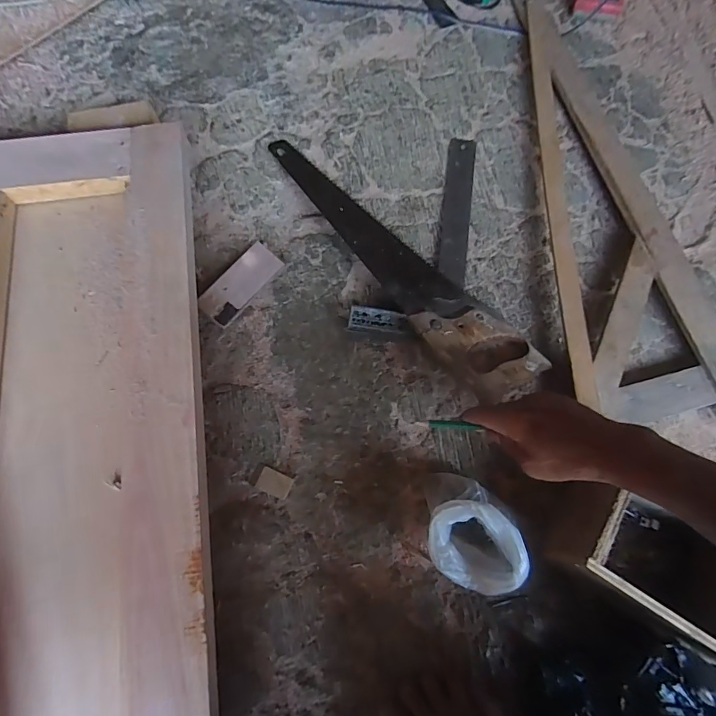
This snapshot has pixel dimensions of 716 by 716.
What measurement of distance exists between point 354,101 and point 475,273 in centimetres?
35.8

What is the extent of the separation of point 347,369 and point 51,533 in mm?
389

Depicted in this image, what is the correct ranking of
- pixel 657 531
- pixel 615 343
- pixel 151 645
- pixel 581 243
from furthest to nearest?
1. pixel 581 243
2. pixel 615 343
3. pixel 657 531
4. pixel 151 645

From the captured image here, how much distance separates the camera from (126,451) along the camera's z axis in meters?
0.432

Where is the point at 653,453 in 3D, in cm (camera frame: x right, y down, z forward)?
(24.9, 8.2, 35.6)

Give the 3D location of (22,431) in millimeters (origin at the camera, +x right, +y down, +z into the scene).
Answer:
(-386, 86, 467)

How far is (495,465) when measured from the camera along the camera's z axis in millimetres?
539

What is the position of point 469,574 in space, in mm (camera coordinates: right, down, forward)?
(120, 233, 439)

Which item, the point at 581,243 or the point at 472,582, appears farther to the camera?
the point at 581,243

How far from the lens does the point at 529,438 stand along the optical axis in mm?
389

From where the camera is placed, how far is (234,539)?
49.9 cm

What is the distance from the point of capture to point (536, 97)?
0.694 meters

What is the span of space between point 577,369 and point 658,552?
8.87 inches

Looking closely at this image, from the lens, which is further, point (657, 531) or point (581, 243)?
point (581, 243)

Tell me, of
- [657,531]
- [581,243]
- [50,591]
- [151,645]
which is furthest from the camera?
[581,243]

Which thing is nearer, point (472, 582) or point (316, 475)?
point (472, 582)

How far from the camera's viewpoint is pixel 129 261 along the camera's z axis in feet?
1.688

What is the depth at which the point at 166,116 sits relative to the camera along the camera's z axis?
0.693 meters

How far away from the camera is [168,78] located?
71.8cm

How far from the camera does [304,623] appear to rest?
0.472 meters

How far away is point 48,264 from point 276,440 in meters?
0.367

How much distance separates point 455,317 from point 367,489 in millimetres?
255

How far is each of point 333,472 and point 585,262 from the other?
47.8 cm
